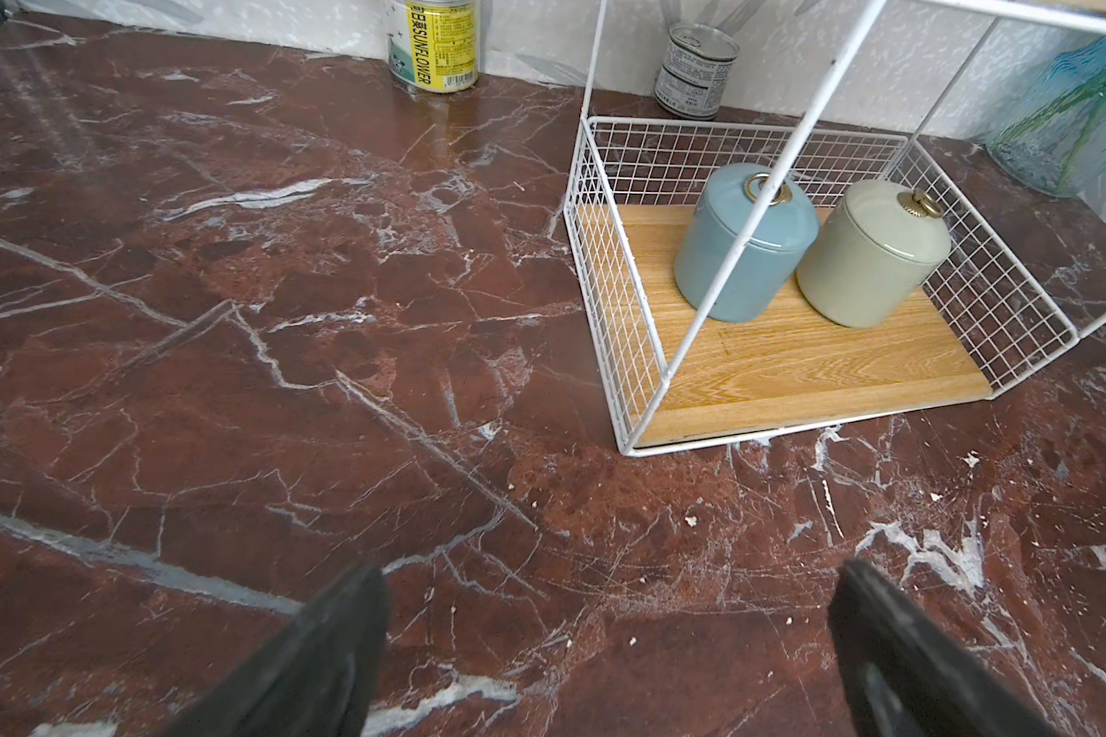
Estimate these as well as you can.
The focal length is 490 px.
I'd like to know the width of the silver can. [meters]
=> 0.066 m
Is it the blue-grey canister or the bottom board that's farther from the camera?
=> the bottom board
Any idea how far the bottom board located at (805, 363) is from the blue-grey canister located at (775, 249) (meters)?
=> 0.094 m
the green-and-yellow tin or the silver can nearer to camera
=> the green-and-yellow tin
